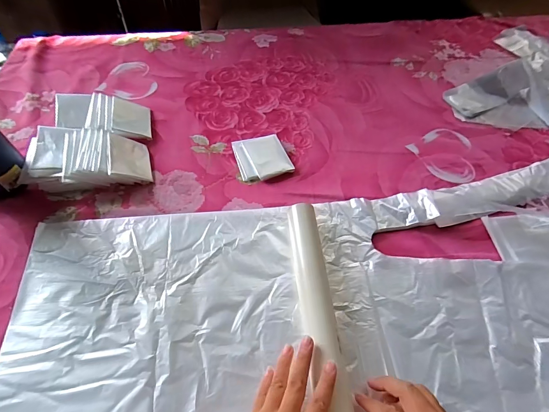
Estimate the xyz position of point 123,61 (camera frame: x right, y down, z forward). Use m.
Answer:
(-0.327, -0.311, 0.682)

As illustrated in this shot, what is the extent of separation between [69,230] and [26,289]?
0.087 m

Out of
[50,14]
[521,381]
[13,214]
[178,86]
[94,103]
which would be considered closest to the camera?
[521,381]

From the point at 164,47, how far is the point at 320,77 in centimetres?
35.4

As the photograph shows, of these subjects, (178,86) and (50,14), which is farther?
(50,14)

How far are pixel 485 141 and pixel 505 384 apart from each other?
1.314 ft

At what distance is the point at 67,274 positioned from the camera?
40.6 cm

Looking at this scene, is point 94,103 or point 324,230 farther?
point 94,103

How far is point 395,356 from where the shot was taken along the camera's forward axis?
36.5 centimetres

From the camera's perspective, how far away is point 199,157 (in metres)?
0.532

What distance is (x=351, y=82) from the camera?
66.1 centimetres

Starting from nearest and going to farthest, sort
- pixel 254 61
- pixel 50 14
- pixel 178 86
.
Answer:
pixel 178 86 < pixel 254 61 < pixel 50 14

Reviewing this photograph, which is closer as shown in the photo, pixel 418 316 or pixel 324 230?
pixel 418 316

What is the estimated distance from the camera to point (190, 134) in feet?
1.832

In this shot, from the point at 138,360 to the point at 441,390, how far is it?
336 mm

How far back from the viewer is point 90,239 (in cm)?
43.3

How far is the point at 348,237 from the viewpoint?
0.454m

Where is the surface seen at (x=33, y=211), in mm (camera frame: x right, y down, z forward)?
(-354, 8, 464)

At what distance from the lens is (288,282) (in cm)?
41.0

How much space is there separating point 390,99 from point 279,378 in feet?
1.796

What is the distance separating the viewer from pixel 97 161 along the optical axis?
46.6cm

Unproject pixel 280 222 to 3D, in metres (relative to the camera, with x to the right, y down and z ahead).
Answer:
(0.008, 0.024, 0.463)

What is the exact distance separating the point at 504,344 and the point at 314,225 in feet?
0.867
